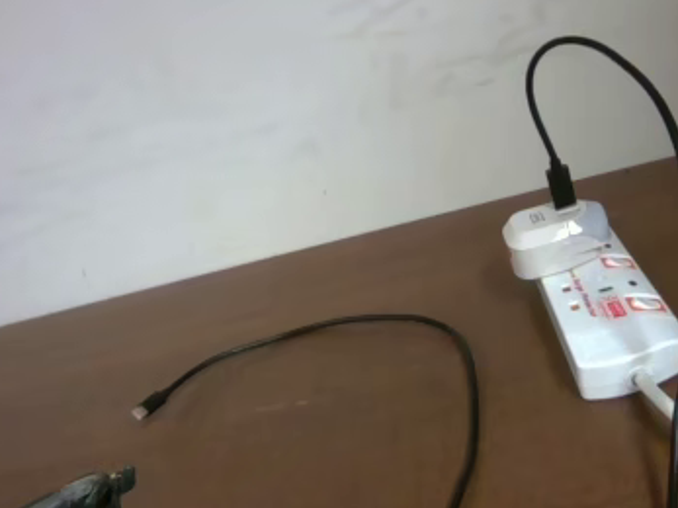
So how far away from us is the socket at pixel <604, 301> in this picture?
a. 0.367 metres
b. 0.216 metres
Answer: a
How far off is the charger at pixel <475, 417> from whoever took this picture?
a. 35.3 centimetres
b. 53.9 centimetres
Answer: a
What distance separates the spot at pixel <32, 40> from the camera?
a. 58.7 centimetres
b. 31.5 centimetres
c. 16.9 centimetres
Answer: a
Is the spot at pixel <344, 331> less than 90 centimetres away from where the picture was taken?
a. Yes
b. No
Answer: a
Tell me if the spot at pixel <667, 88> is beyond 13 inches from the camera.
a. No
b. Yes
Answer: b
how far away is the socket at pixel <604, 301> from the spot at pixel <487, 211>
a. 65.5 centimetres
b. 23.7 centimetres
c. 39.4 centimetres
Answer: b
